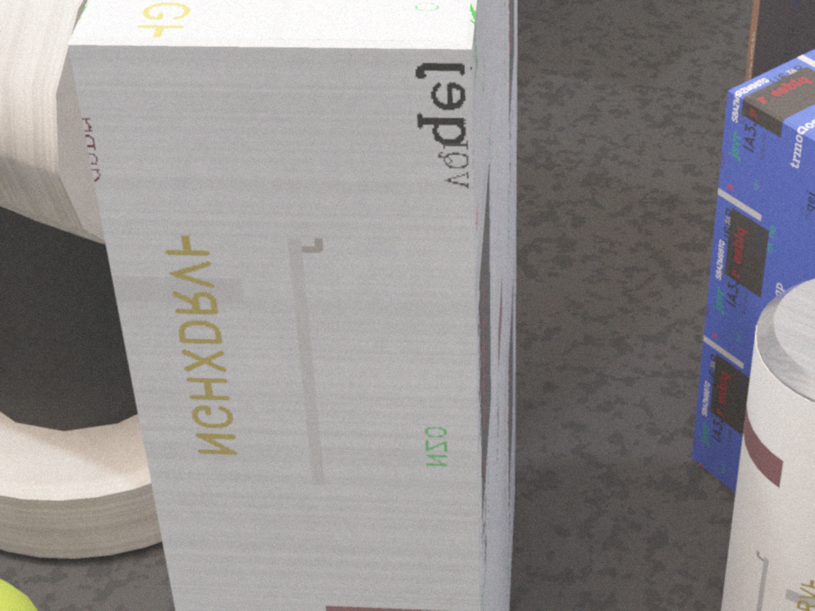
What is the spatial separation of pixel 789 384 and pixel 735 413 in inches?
5.24

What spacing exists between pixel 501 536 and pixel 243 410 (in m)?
0.165

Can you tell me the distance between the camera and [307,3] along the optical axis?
23.7cm

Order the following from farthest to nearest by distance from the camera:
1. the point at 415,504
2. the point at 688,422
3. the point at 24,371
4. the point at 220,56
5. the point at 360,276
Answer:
the point at 688,422, the point at 24,371, the point at 415,504, the point at 360,276, the point at 220,56

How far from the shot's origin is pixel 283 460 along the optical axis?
11.07 inches

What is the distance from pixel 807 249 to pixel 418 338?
248mm

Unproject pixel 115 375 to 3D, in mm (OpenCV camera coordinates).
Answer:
(-93, 22, 537)

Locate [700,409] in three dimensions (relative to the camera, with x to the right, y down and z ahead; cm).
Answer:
(9.8, 3.5, 55.8)

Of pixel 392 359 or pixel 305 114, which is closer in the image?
pixel 305 114

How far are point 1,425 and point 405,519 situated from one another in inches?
11.58

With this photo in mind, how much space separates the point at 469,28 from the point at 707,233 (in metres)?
0.456

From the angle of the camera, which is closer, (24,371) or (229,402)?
(229,402)

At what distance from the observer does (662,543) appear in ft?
1.792

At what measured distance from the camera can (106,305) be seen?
1.705 feet

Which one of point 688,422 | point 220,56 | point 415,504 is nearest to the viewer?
point 220,56

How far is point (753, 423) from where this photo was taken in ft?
1.424

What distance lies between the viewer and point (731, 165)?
0.494 metres

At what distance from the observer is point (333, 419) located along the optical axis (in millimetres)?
274

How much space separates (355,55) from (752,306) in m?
0.306

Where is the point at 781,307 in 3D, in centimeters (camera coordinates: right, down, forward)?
(9.5, 0.1, 42.8)

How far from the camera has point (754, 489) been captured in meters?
0.443

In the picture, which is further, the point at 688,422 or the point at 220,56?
the point at 688,422

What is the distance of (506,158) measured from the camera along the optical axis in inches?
15.32
